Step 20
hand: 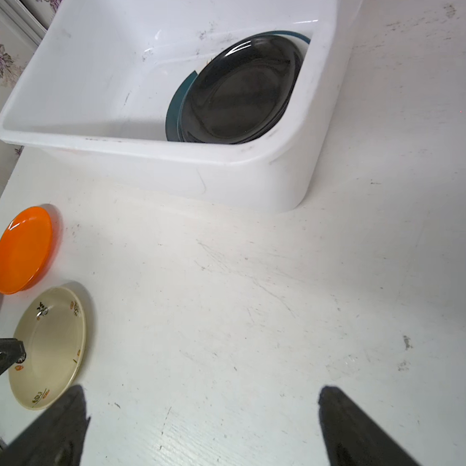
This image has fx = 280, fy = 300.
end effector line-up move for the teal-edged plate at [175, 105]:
left: 1.3 inches; up: 2.6 inches
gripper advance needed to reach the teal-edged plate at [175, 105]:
14.4 inches
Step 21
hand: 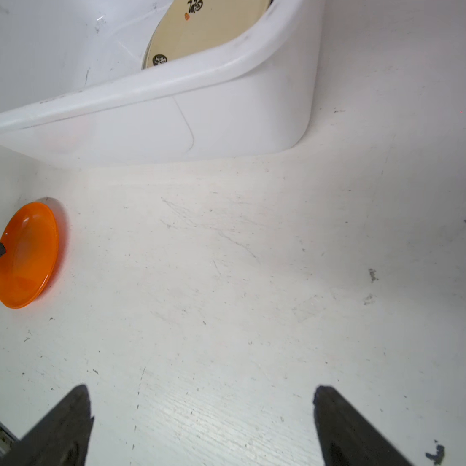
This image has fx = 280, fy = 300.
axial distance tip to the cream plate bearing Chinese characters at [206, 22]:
12.1 inches
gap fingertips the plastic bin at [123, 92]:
6.6 inches
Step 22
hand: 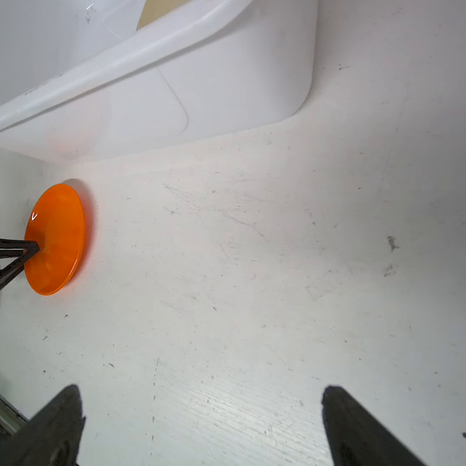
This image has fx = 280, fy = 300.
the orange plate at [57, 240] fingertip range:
15.6 inches
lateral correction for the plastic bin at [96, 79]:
left: 2.5 inches
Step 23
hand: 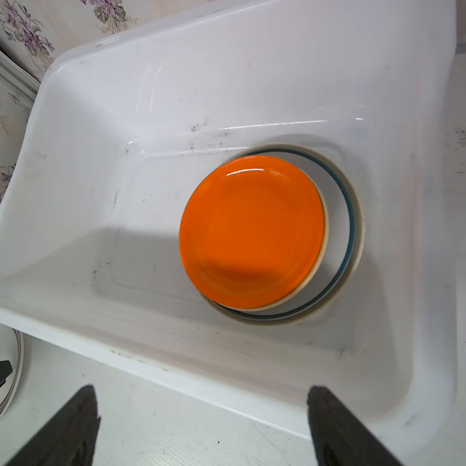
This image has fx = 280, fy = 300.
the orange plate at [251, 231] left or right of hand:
right
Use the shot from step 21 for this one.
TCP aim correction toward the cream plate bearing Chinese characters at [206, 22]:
right: 0.3 inches; up: 5.7 inches
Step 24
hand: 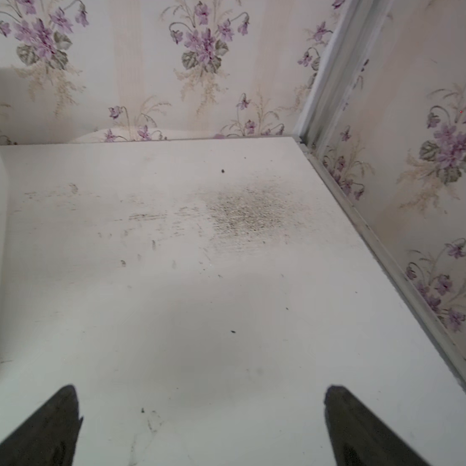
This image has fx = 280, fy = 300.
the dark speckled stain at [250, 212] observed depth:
14.7 inches
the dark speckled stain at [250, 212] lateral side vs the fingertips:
right
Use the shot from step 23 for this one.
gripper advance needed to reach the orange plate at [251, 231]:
8.1 inches
